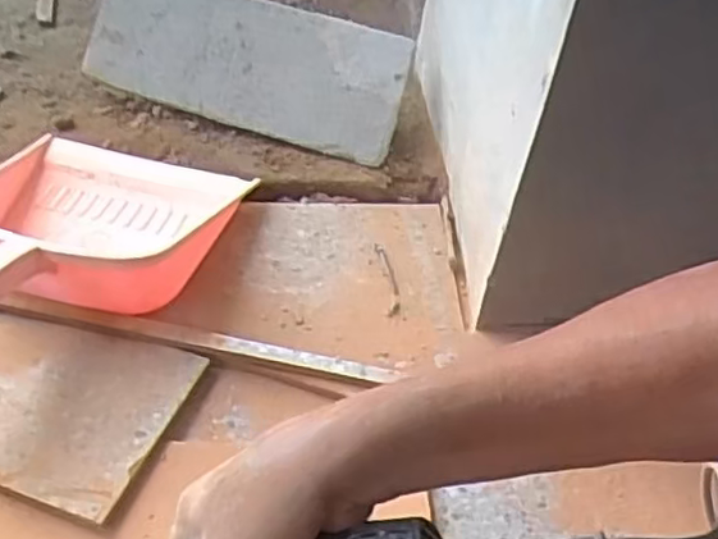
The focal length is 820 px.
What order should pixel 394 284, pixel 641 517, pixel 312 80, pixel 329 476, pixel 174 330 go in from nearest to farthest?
pixel 329 476, pixel 641 517, pixel 174 330, pixel 394 284, pixel 312 80

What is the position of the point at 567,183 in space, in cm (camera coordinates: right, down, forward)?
(16.1, -6.6, 63.5)

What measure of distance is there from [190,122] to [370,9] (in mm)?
386

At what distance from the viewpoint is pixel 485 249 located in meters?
0.714

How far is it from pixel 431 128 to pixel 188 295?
0.339 meters

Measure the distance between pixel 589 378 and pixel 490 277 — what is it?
0.331 metres

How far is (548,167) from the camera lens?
62.0cm

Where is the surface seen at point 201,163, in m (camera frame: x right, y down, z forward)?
(-0.160, -0.108, 0.838)

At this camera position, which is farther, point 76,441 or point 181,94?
point 181,94

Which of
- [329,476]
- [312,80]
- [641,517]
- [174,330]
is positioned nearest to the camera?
[329,476]

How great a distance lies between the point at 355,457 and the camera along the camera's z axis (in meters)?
0.358

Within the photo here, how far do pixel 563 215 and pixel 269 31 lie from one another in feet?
1.276

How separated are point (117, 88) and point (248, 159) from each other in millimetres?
173

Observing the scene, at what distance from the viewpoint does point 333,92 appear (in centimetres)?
86.5

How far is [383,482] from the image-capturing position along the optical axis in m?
0.370

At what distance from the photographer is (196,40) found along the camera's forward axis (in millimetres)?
865

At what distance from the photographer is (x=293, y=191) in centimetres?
82.8

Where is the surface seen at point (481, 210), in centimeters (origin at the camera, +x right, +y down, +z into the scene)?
(11.0, -5.2, 73.2)

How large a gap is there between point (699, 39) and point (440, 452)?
13.80 inches

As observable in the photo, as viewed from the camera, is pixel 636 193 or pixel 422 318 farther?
pixel 422 318

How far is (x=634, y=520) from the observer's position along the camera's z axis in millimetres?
599

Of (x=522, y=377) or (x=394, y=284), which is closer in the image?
(x=522, y=377)

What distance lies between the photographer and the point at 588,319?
0.381 m
